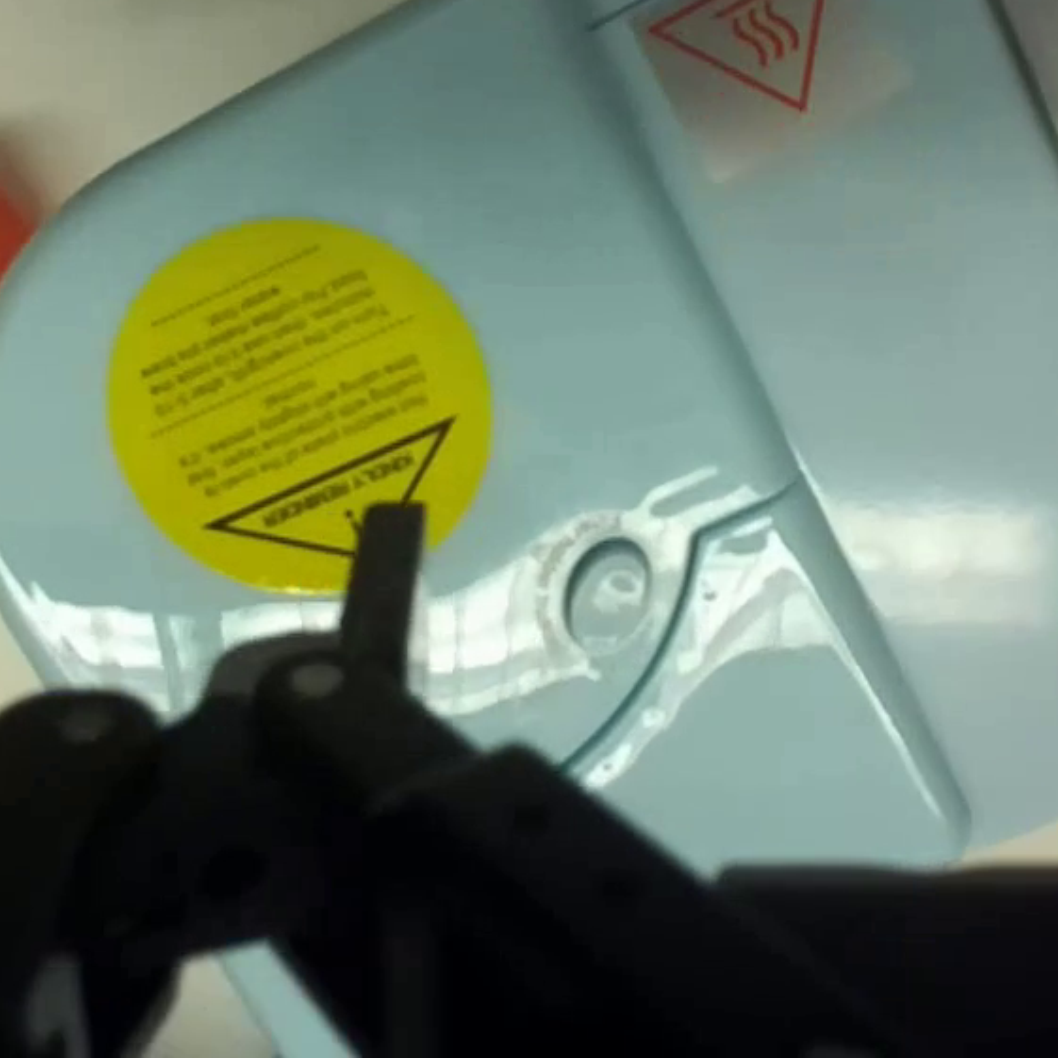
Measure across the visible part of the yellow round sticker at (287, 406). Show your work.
Actual size ≈ 6.5 cm
Edges: (127, 484), (465, 320)
Size in pixels = √((465 - 127)² + (484 - 320)²) = 376 px
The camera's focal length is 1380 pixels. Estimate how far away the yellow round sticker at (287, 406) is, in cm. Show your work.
Distance from the camera = focal length × actual size / size in pixels = 1380 × 6.5 / 376 = 23.9 cm
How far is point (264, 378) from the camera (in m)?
0.228
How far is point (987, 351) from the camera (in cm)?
22.3
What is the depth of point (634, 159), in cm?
21.7
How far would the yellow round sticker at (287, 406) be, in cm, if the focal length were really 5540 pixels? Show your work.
Distance from the camera = focal length × actual size / size in pixels = 5540 × 6.5 / 376 = 95.8 cm
